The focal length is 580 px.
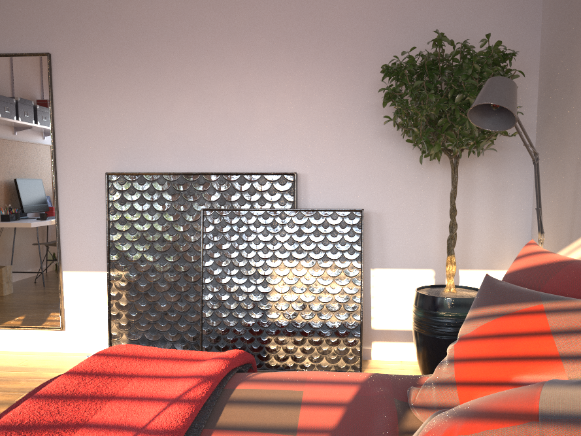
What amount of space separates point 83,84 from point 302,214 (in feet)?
5.52

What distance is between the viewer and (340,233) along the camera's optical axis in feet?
11.8

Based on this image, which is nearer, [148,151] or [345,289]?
[345,289]

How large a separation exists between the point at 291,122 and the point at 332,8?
74cm

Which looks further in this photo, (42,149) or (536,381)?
(42,149)

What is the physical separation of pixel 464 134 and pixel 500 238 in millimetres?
923

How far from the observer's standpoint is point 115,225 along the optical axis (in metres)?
3.81

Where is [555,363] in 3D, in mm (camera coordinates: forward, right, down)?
(1402, 654, 359)

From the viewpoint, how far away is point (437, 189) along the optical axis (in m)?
3.71

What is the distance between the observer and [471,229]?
370cm

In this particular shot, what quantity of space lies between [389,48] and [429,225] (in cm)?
114

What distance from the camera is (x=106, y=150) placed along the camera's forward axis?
153 inches

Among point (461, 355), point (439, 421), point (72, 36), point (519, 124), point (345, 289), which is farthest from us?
point (72, 36)

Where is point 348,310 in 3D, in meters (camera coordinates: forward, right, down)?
(3.57, 0.36, 0.58)

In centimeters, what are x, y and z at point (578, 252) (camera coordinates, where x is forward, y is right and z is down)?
(293, 147, 18)

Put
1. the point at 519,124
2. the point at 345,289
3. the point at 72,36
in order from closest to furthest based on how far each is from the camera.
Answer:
the point at 519,124, the point at 345,289, the point at 72,36

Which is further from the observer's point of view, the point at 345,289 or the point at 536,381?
the point at 345,289

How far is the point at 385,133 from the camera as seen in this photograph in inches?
146

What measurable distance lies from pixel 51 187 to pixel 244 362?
2.42m

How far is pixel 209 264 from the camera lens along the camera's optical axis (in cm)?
367

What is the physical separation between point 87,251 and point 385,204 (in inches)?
80.0

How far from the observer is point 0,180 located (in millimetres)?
3954

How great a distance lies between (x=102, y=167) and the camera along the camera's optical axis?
390 cm
